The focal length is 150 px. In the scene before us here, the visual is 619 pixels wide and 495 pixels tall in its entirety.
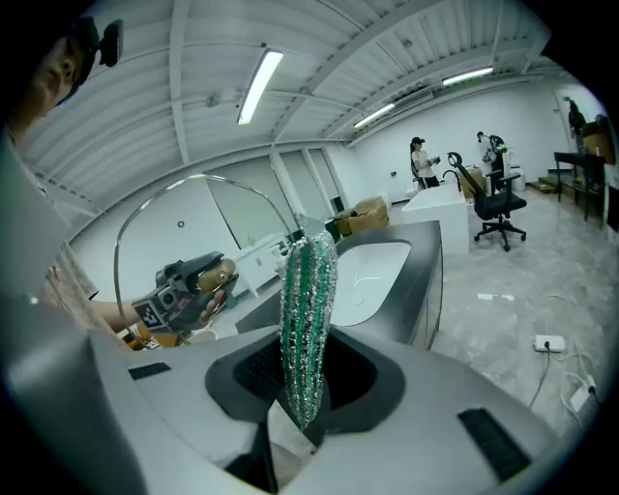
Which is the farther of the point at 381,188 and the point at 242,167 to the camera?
the point at 381,188

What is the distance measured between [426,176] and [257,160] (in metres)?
3.633

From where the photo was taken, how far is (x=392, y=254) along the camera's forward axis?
515 millimetres

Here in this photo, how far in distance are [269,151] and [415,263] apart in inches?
152.72

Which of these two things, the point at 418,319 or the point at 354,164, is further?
the point at 354,164

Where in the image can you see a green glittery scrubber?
[308,318]

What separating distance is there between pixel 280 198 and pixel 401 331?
356.2cm

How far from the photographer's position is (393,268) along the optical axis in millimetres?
437

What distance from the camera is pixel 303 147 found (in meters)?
3.547

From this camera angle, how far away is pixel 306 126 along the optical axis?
9.789ft

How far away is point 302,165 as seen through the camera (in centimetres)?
368.9

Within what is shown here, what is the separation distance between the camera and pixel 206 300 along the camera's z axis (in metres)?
0.208

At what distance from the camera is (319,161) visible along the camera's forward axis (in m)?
4.147

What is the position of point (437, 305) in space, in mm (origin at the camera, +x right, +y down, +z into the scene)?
(610, 252, 540)

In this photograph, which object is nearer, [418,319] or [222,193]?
[418,319]

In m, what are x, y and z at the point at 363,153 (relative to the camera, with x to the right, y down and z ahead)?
(1.930, -3.622, 4.487)

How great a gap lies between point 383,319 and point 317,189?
13.791 ft

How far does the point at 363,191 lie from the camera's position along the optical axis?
4.971m
